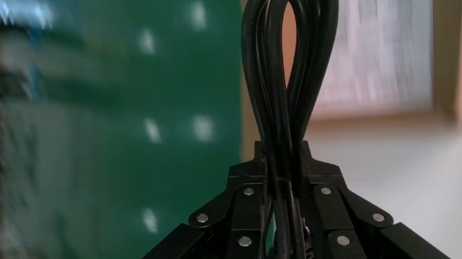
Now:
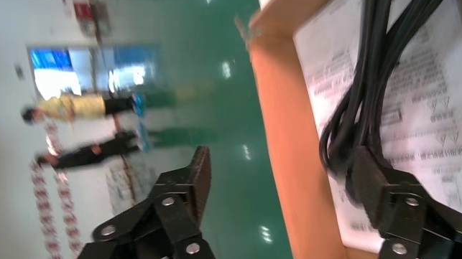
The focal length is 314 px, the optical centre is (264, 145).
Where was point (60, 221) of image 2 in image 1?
out of view
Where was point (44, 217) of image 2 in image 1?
out of view
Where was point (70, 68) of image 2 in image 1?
out of view
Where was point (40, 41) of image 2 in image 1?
out of view
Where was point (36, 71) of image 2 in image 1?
out of view
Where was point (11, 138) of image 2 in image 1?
out of view
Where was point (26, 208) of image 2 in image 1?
out of view
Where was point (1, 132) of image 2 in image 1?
out of view
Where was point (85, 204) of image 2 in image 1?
out of view
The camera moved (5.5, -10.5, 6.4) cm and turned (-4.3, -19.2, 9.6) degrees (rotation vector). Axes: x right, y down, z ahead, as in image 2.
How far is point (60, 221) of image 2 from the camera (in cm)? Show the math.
Same point in image 1: out of view, so can't triangulate
Depth by eye: about 359.4 cm
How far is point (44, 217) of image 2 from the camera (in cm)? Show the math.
Same point in image 1: out of view, so can't triangulate
Depth by eye: about 353.7 cm
